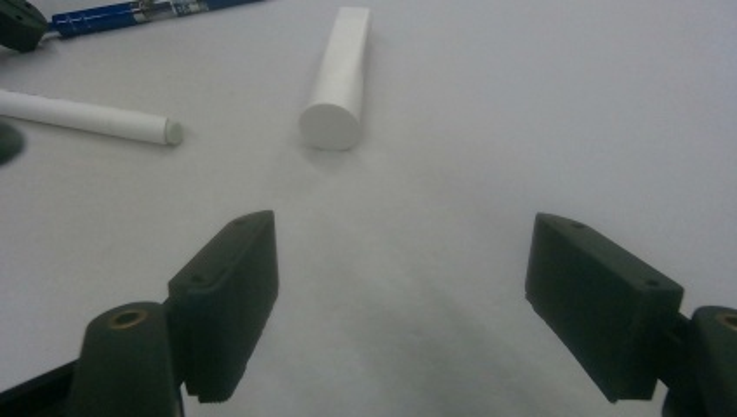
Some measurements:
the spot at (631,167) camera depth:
0.170 metres
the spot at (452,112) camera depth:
0.189 metres
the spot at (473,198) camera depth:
0.161 metres
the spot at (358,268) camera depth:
0.143 metres
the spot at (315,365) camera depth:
0.124 metres
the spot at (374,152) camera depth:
0.175 metres
